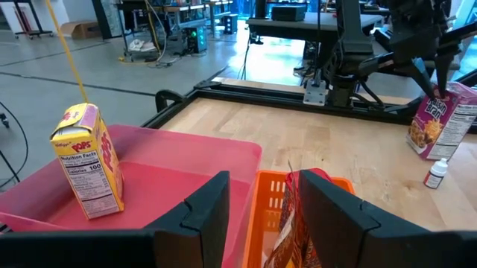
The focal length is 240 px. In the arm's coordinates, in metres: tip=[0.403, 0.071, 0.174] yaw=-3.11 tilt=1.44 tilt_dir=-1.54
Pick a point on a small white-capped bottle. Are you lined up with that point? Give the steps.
Small white-capped bottle: at (436, 174)
Going straight down, the gripper lands: below the image
Error right in the image ≈ 0.272 m
Error up in the image ≈ 0.193 m
Image right, in the arm's axes = (cos(yaw), sin(yaw)) = (cos(-3.11), sin(-3.11)) = (-1.000, -0.032)
Image up, in the arm's axes = (-sin(yaw), cos(yaw)) = (0.032, -1.000)
Move = error right * image right + error up * image up = 0.272 * (-1.000, -0.032) + 0.193 * (0.032, -1.000) = (-0.266, -0.202) m
New position = tip + move = (0.403, 0.071) + (-0.266, -0.202) = (0.137, -0.131) m
Length of the move = sqrt((-0.266)^2 + (-0.202)^2) = 0.334 m
Lined up (within 0.02 m)? 0.334 >= 0.02, so no
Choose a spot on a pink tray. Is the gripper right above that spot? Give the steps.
Pink tray: at (171, 161)
Going straight down, the gripper lands: below the image
Error right in the image ≈ -0.122 m
Error up in the image ≈ 0.242 m
Image right, in the arm's axes = (cos(yaw), sin(yaw)) = (cos(-3.11), sin(-3.11)) = (-1.000, -0.032)
Image up, in the arm's axes = (-sin(yaw), cos(yaw)) = (0.032, -1.000)
Move = error right * image right + error up * image up = -0.122 * (-1.000, -0.032) + 0.242 * (0.032, -1.000) = (0.130, -0.238) m
New position = tip + move = (0.403, 0.071) + (0.130, -0.238) = (0.533, -0.167) m
Length of the move = sqrt(0.130^2 + (-0.238)^2) = 0.271 m
Lined up (within 0.02 m)? 0.271 >= 0.02, so no
